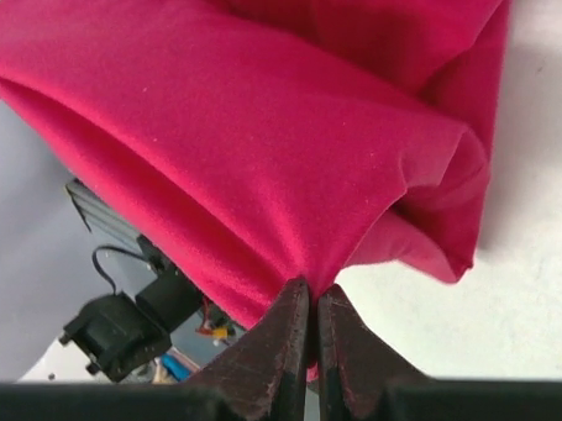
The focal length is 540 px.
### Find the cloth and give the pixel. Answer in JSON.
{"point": [236, 163]}

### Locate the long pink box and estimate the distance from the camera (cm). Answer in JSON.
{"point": null, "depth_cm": null}

